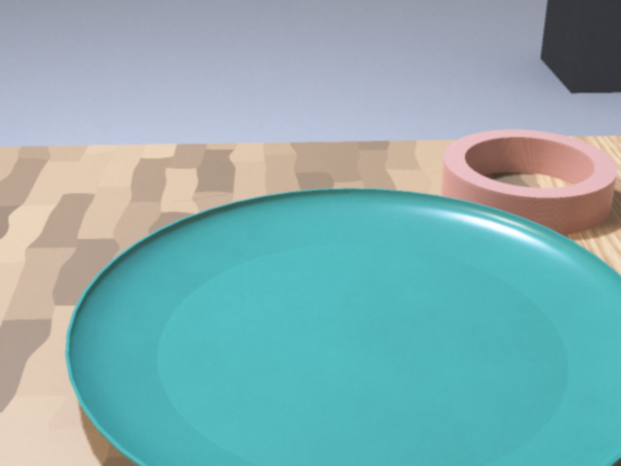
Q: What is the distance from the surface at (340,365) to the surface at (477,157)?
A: 22.3 centimetres
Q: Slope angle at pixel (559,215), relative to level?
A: 90°
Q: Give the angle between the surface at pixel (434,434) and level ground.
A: 0°
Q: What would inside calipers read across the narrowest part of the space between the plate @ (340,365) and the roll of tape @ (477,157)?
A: 1.0 centimetres
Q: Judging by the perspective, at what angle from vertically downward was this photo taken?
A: 62°
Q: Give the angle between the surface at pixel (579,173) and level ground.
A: 90°
